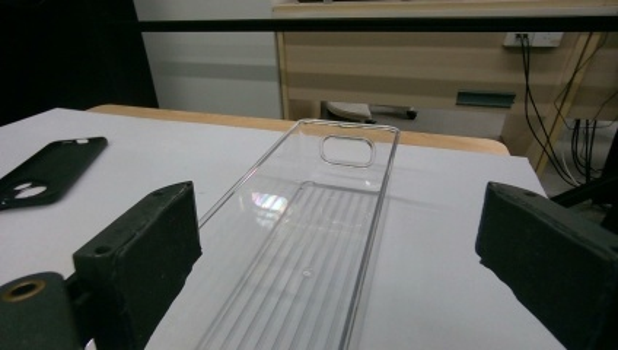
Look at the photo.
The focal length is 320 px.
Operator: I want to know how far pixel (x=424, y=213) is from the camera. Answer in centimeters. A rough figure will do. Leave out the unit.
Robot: 30
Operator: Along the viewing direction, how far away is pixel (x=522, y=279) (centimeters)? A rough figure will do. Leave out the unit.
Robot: 8
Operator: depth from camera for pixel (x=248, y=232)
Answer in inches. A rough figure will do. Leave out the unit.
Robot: 10
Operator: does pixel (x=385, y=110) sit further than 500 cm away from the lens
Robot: No.
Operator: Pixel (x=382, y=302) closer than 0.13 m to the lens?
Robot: No.
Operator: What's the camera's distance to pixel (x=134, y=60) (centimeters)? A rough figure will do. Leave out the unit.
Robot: 145
